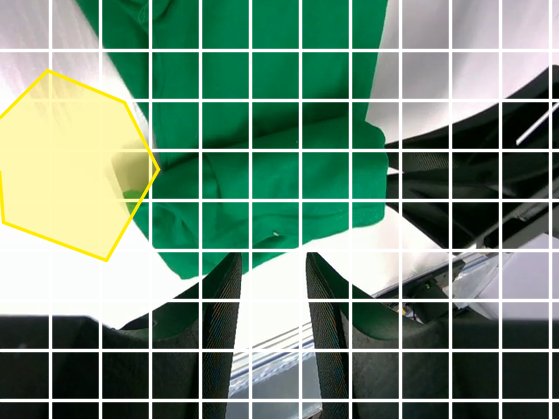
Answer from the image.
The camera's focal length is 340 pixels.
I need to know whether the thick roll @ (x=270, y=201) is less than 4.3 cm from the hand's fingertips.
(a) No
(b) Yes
a
